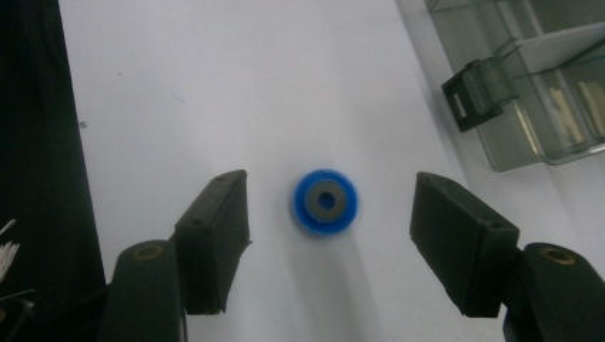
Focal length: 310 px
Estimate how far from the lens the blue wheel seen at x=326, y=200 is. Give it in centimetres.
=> roughly 14.1 centimetres
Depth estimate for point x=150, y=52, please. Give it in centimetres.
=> roughly 15.2 centimetres
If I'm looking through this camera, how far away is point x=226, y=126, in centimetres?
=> roughly 14.8 centimetres
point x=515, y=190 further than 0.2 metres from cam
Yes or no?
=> no
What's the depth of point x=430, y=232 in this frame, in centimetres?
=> roughly 8.9 centimetres
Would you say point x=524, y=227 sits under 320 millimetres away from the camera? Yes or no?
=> yes
